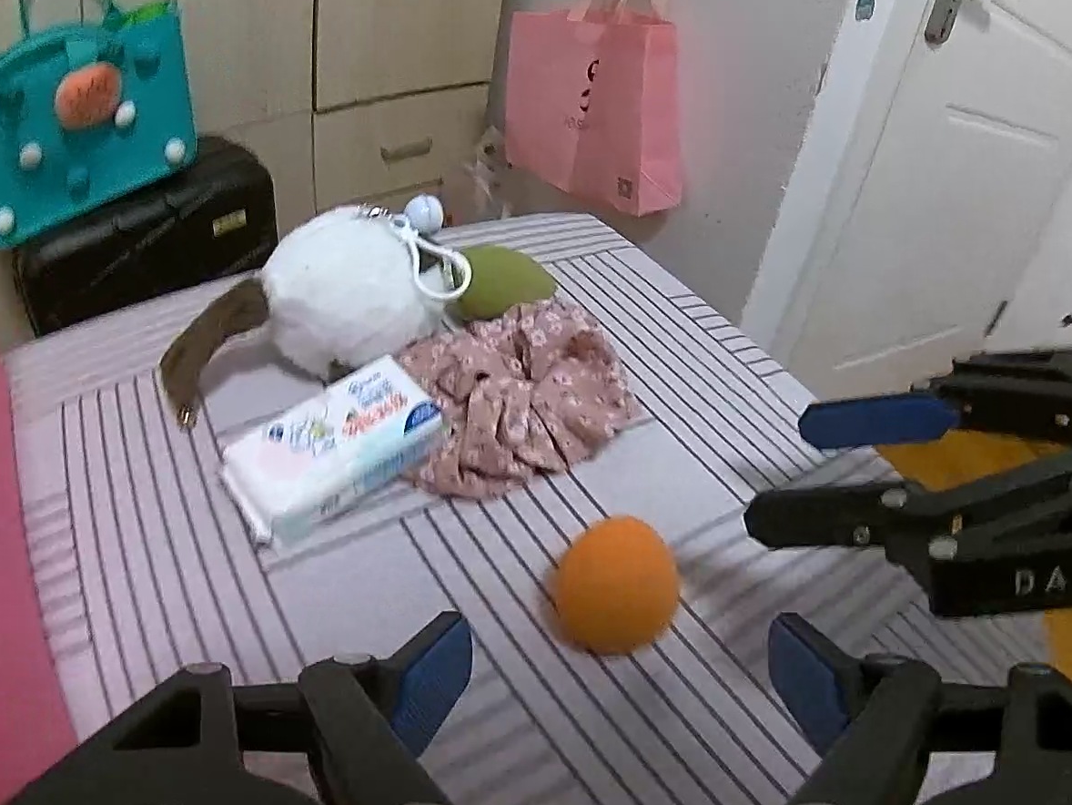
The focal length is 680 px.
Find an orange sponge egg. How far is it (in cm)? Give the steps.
Pixel: (615, 584)
Edge pixels: (566, 549), (665, 632)
Span in the image = √((665 - 566)² + (632 - 549)²) = 129 px
True span ≈ 4.1 cm
Depth = focal length × true span / span in the image = 680 × 4.1 / 129 = 21.6 cm
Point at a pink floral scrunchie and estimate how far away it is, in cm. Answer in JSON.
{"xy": [522, 411], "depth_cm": 25.6}
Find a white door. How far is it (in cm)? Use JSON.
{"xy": [955, 142], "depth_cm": 84.8}
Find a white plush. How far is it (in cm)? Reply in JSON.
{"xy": [340, 297], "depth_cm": 24.9}
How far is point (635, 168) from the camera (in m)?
0.802
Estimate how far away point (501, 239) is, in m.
0.400
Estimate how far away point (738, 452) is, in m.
0.306
